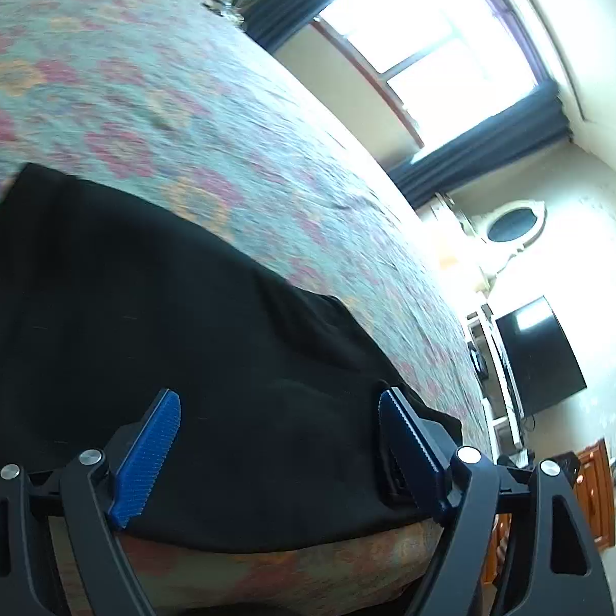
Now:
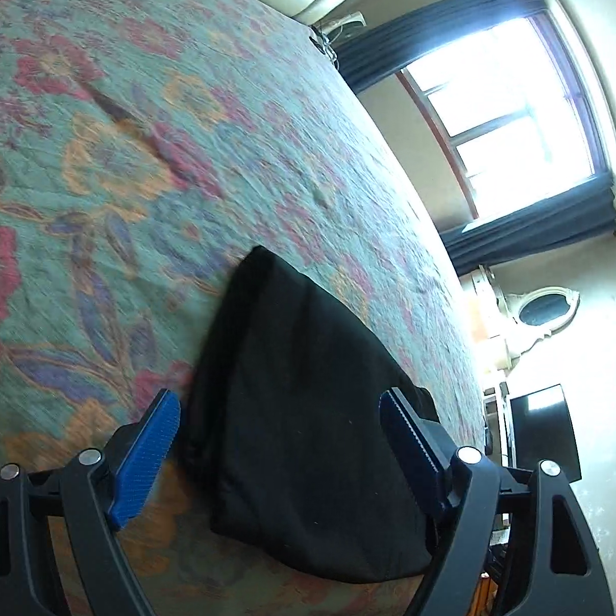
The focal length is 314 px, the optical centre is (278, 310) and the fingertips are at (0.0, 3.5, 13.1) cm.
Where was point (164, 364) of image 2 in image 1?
out of view
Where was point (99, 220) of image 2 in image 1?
out of view
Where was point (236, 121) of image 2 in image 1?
[55, 81]
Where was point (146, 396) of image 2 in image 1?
out of view
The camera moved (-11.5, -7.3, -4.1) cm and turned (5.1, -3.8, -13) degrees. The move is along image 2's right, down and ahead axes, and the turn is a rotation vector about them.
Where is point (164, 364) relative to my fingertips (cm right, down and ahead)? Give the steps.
Match in image 1: out of view, so can't triangulate
Depth by eye ≈ 13.2 cm
Right of the camera ≈ -5.1 cm
Down from the camera ≈ 2.4 cm
From the fingertips = (right, down, depth) - fingertips = (-5.1, 2.4, 13.2) - (0.0, 3.5, 13.1) = (-5.1, -1.1, 0.1) cm
Between the fingers? no
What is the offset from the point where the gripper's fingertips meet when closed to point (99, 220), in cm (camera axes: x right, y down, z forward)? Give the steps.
Match in image 1: out of view, so can't triangulate
Depth by eye ≈ 12.4 cm
Right of the camera ≈ -8.3 cm
Down from the camera ≈ -4.2 cm
From the fingertips = (right, down, depth) - fingertips = (-8.3, -4.2, 12.4) - (0.0, 3.5, 13.1) = (-8.3, -7.7, -0.7) cm
Between the fingers? no
